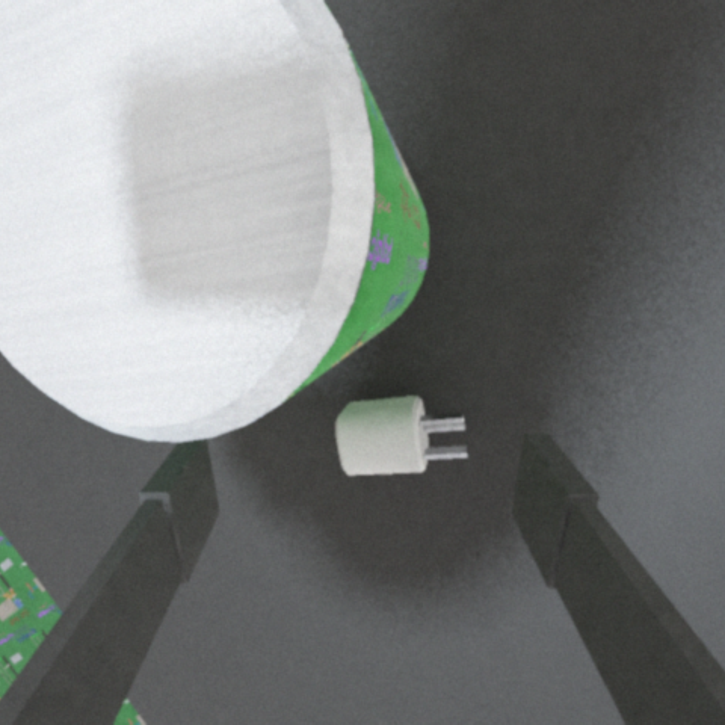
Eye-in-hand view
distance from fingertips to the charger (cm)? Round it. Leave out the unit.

3

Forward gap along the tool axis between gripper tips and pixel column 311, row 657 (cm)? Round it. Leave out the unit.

4

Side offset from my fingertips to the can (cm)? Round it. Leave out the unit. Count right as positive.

-3

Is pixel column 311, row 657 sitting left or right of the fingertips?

left

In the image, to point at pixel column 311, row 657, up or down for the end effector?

down

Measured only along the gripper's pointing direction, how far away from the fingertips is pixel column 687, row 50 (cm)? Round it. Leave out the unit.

6

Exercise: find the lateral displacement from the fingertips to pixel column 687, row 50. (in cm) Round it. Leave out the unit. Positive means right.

9

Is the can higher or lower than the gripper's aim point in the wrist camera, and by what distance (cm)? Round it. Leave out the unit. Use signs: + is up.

7

